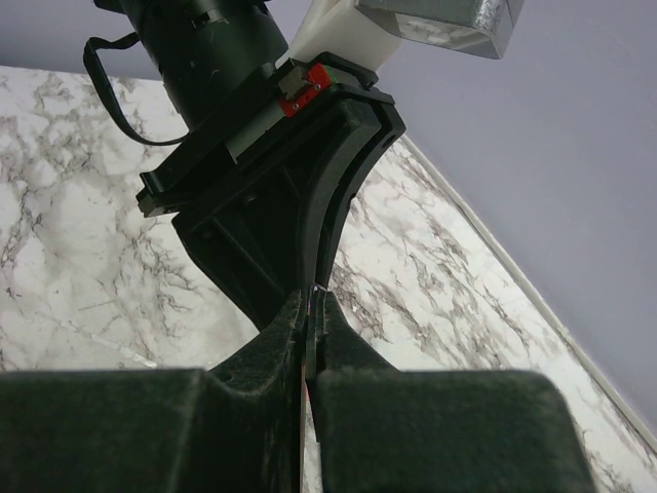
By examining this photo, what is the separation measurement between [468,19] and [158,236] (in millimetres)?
408

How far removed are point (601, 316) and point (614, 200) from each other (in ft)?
0.55

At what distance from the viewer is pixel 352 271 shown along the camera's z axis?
0.52 m

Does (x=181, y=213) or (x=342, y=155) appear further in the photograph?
(x=181, y=213)

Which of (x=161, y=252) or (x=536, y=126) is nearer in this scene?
(x=161, y=252)

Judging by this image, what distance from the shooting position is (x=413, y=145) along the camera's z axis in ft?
2.66

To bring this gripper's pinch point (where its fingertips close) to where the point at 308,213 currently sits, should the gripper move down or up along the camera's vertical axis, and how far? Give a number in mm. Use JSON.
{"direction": "up", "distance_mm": 32}

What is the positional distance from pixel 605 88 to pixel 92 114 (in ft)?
2.25

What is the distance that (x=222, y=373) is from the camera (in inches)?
3.00

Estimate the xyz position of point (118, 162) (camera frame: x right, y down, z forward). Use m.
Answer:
(-0.260, -0.105, 0.492)

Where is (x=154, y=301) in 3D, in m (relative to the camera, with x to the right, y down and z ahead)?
(-0.172, 0.052, 0.393)

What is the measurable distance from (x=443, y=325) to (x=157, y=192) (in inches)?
16.96

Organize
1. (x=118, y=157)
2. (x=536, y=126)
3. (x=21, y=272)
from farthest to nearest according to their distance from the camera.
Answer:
1. (x=536, y=126)
2. (x=118, y=157)
3. (x=21, y=272)

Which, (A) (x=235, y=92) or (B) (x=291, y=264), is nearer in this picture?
(A) (x=235, y=92)

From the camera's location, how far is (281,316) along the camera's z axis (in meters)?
0.11

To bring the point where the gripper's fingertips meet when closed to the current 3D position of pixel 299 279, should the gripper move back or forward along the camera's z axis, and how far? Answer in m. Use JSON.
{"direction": "forward", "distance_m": 0.023}

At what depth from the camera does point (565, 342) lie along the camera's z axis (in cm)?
58.6

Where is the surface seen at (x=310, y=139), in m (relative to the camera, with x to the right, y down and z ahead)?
(-0.007, -0.038, 0.142)

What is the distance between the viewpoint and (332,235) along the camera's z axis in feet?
0.60

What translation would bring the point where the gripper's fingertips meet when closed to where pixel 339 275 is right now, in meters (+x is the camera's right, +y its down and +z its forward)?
(0.018, 0.016, 0.356)

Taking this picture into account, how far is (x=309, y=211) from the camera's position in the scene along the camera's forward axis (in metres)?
0.15

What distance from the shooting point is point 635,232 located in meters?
0.53

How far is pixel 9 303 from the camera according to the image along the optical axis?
13.50 inches

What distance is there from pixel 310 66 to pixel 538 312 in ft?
1.95

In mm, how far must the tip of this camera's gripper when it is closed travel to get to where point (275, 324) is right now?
42

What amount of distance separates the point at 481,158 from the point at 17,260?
67.2 cm

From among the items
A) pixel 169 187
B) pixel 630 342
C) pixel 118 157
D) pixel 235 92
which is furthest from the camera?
pixel 630 342
